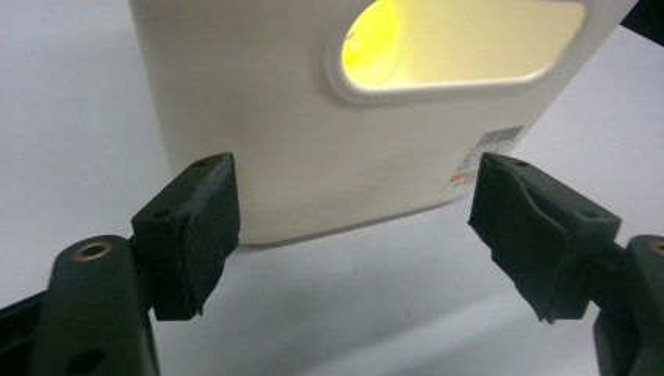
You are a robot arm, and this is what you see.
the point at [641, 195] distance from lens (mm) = 240
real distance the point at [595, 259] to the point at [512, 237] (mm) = 19
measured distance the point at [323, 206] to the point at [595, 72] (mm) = 417
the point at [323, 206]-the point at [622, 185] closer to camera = point at [323, 206]
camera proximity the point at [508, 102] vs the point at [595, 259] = point at [595, 259]
